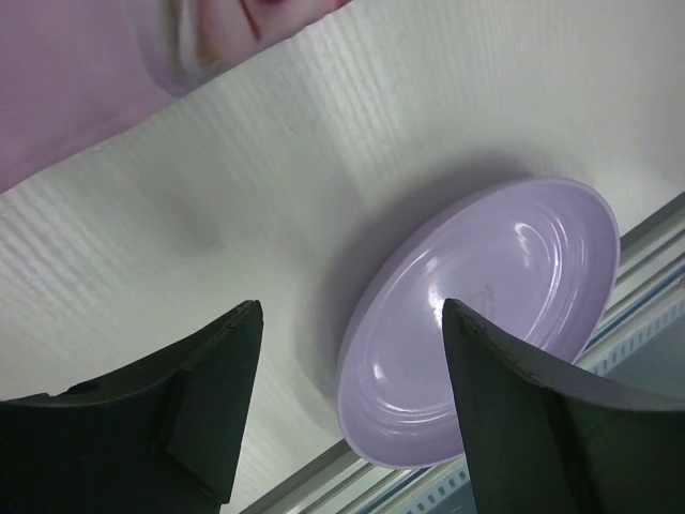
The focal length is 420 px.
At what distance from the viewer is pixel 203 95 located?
0.14 meters

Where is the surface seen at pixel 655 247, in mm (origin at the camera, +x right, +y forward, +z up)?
(246, 331, 8)

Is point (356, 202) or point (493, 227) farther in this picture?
point (493, 227)

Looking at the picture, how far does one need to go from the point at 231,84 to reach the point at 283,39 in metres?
0.02

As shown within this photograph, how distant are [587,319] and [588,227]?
0.253ft

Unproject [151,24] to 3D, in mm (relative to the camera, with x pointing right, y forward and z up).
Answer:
(-58, 123, 69)

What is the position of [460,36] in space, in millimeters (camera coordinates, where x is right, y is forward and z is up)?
(47, 173, 92)

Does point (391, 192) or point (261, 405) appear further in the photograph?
point (261, 405)

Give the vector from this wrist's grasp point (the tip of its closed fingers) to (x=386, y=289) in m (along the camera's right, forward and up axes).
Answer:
(0.017, 0.043, 0.004)

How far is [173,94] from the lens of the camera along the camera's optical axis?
0.14 metres

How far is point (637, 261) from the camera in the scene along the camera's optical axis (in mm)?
328

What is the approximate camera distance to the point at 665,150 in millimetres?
277

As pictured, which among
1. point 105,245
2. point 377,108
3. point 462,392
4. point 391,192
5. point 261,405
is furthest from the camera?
point 261,405

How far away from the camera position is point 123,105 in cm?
13.0

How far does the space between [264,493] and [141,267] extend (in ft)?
0.58

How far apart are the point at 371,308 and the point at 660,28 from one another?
0.22 m

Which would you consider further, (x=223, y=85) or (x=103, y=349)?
(x=103, y=349)

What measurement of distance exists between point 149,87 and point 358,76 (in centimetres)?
7.5

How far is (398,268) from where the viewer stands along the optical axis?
19.0 centimetres

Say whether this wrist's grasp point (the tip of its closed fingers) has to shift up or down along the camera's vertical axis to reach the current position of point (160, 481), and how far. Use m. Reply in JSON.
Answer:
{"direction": "down", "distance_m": 0.021}

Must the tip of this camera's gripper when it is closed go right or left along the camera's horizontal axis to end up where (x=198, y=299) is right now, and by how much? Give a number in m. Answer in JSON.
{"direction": "left", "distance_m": 0.064}

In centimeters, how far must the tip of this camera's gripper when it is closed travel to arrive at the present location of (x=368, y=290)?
5.2

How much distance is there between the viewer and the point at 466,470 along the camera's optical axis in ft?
1.17

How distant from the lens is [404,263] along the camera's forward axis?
190 millimetres

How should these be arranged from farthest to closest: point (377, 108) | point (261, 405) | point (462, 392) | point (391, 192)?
point (261, 405)
point (391, 192)
point (377, 108)
point (462, 392)

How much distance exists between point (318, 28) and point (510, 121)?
0.358 ft

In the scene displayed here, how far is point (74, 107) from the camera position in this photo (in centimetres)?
12.4
